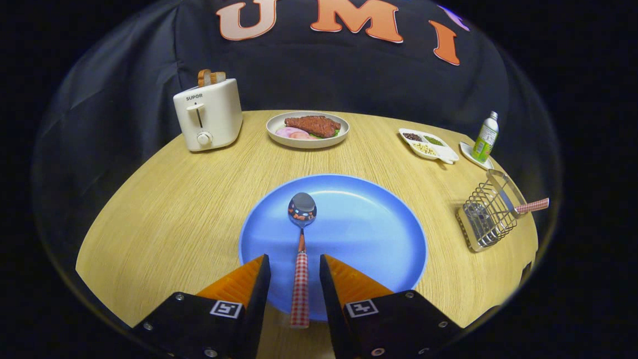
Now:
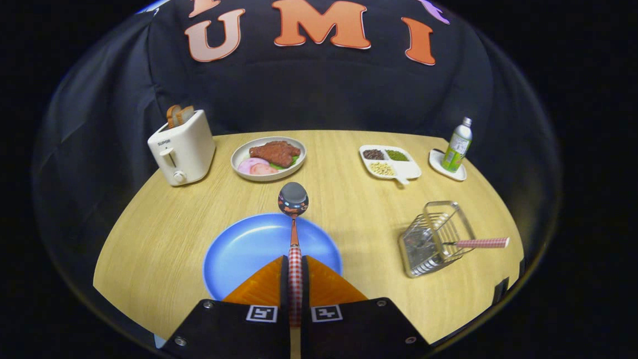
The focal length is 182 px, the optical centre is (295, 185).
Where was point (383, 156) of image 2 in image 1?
[421, 139]
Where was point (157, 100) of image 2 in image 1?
[178, 75]
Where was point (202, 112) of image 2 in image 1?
[234, 80]
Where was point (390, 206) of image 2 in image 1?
[440, 183]
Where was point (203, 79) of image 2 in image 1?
[230, 57]
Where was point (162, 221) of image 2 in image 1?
[176, 188]
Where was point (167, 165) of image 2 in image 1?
[192, 124]
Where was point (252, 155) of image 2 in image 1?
[288, 125]
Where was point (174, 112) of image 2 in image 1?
[206, 74]
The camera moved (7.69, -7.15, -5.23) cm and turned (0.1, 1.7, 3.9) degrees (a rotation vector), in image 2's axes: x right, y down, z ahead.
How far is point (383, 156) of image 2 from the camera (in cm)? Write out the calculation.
In image 1: (421, 139)
Lens distortion: too large to triangulate
Estimated depth ≈ 44.1 cm
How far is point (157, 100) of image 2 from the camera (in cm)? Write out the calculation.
In image 1: (178, 75)
Lens distortion: too large to triangulate
Estimated depth ≈ 59.9 cm
